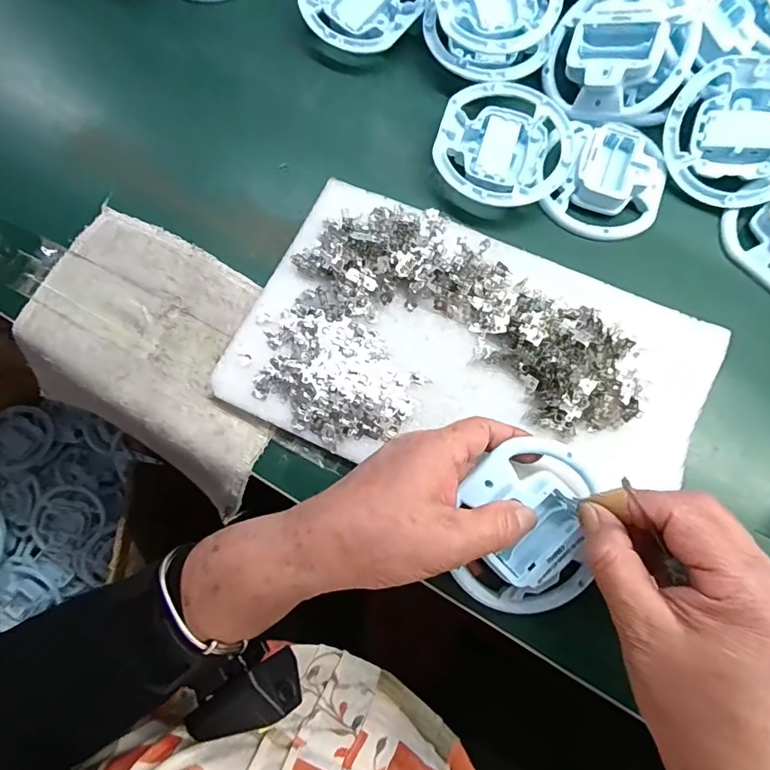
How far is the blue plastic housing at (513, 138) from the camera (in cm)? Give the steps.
Opposite edges: (431, 151), (576, 151)
Real span ~ 11.0 cm
Apparent span = 576 - 431 = 145 px
Focal length ~ 480 px
Depth = focal length * real span / apparent span = 480 * 11.0 / 145 = 36.4 cm
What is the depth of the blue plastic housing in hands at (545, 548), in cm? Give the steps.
Opposite edges: (528, 436), (528, 614)
Real span ~ 10.6 cm
Apparent span = 614 - 436 = 178 px
Depth = focal length * real span / apparent span = 480 * 10.6 / 178 = 28.6 cm
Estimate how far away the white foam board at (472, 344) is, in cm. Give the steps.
Opposite edges: (263, 285), (685, 455)
Real span ~ 30.3 cm
Apparent span = sqrt((685 - 263)**2 + (455 - 285)**2) = 455 px
Depth = focal length * real span / apparent span = 480 * 30.3 / 455 = 32.0 cm
